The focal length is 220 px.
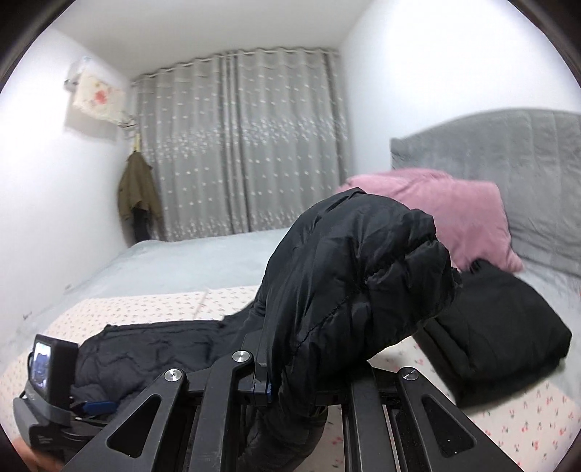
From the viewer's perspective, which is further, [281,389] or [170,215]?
[170,215]

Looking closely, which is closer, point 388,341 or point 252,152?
point 388,341

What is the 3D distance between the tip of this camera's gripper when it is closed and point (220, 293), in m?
0.55

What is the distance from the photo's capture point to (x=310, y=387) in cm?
7.0

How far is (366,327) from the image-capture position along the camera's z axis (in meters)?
0.07

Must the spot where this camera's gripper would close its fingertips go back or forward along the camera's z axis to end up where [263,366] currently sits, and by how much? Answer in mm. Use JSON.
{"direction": "back", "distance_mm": 56}

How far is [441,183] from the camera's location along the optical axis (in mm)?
641

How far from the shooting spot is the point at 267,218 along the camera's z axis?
2562 millimetres

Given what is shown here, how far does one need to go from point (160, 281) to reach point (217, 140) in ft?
6.93

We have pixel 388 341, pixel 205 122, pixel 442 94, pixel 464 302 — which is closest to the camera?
pixel 388 341

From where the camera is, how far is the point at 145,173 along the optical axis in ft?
6.70

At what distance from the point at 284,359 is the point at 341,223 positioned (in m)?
0.06

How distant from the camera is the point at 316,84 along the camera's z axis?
219.3 cm

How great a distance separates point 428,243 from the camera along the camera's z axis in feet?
0.24

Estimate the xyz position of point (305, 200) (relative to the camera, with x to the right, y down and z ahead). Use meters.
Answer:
(0.168, -0.638, 2.564)

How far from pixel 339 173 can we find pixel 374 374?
271.9 cm

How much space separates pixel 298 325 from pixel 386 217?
0.05 m

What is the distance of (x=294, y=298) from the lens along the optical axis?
7.8 centimetres

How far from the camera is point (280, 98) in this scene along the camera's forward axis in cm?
220.8

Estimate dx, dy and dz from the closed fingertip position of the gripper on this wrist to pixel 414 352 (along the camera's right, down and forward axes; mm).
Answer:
(207, 128, 185)

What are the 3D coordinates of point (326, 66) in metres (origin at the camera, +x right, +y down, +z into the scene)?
(0.459, -2.440, 2.130)

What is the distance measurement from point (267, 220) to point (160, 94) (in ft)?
7.38

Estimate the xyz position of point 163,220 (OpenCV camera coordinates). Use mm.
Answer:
(-1574, -421, 2428)

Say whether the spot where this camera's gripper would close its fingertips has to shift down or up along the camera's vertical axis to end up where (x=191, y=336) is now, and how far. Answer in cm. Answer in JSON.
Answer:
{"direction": "down", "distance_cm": 11.7}

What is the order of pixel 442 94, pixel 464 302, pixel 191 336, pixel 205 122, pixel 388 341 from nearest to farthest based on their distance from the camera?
pixel 388 341
pixel 464 302
pixel 191 336
pixel 442 94
pixel 205 122

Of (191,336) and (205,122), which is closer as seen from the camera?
(191,336)

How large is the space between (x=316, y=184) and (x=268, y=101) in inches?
46.49
